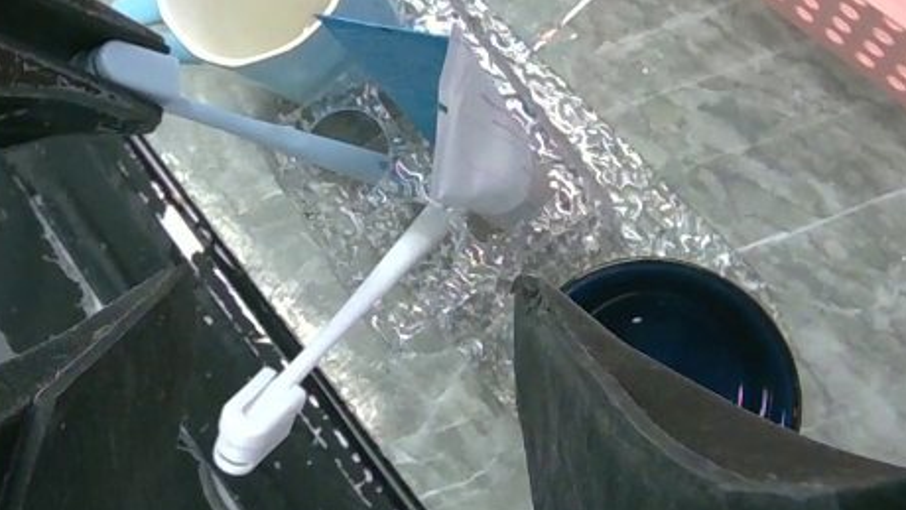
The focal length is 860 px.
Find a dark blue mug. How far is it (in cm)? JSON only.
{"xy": [676, 312], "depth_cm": 32.0}
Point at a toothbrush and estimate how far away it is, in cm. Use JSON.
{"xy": [136, 67], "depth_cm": 24.0}
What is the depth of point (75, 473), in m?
0.09
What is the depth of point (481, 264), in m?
0.39
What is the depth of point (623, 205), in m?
0.38
